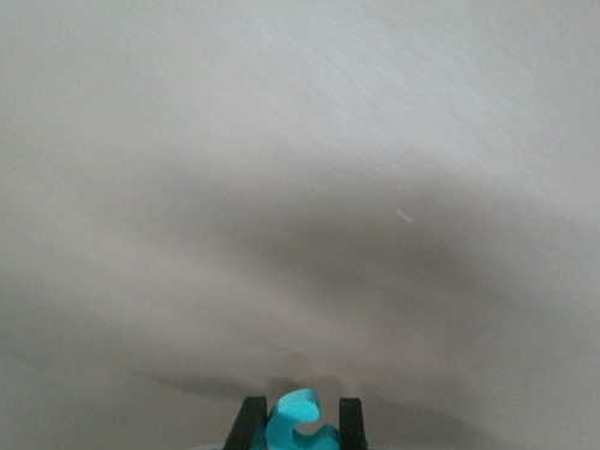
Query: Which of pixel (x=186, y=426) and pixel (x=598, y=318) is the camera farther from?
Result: pixel (x=186, y=426)
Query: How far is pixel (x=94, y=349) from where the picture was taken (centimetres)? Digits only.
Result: 18.7
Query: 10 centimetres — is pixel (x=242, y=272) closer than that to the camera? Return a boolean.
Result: false
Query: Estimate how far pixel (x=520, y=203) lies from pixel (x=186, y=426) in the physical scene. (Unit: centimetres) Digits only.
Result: 15.1
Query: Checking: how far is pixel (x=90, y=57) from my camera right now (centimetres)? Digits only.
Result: 17.0
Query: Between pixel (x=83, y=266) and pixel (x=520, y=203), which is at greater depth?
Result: pixel (x=83, y=266)
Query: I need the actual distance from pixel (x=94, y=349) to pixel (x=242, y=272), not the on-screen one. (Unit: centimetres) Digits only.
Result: 6.9
